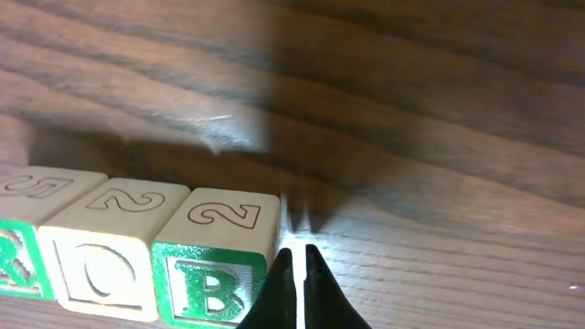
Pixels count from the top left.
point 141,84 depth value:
9.0 cm.
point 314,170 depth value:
9.6 cm.
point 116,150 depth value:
9.9 cm.
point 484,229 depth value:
9.9 cm.
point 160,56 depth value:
8.7 cm.
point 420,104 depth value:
8.6 cm.
